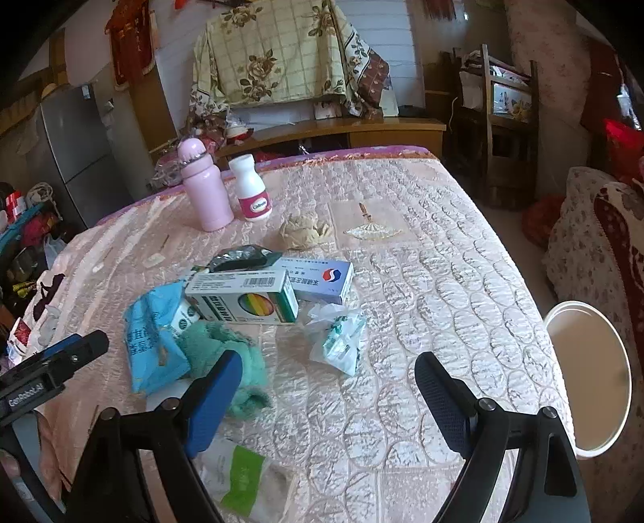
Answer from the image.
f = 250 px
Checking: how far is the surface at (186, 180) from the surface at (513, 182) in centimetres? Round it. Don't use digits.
one hundred forty-three centimetres
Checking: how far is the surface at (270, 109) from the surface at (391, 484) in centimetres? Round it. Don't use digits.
one hundred seventy-nine centimetres
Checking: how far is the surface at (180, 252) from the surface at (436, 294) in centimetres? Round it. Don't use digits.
forty centimetres
